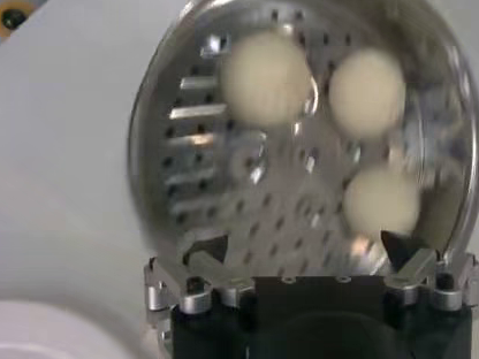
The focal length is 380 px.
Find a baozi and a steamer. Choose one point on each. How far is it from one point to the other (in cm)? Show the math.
Baozi: pixel (270, 76), depth: about 29.1 cm
Steamer: pixel (154, 155), depth: about 29.5 cm
Offset across the image: about 10.9 cm
Depth offset = 29.5 - 29.1 = 0.4 cm
Straight-line distance = sqrt(offset across the image^2 + depth offset^2) = sqrt(10.9^2 + 0.4^2) = 10.9 cm
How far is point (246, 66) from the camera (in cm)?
29.0
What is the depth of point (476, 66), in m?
0.630
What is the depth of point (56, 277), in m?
0.396
